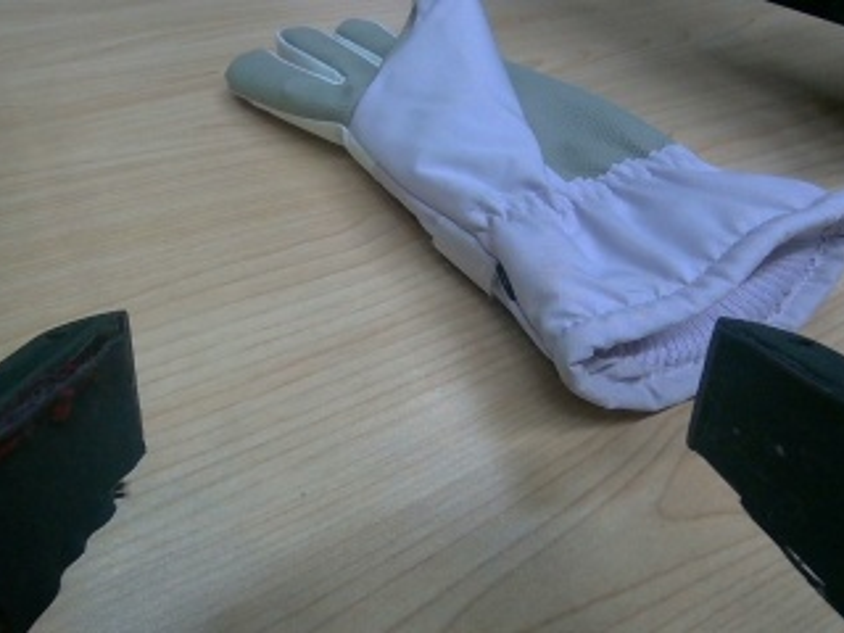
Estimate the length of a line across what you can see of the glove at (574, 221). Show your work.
True size ≈ 23.9 cm
Edge pixels: (243, 56), (791, 329)
Size in pixels = √((791 - 243)² + (329 - 56)²) = 612 px
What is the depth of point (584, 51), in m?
0.33
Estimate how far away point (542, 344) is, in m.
0.15
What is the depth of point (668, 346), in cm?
14.8
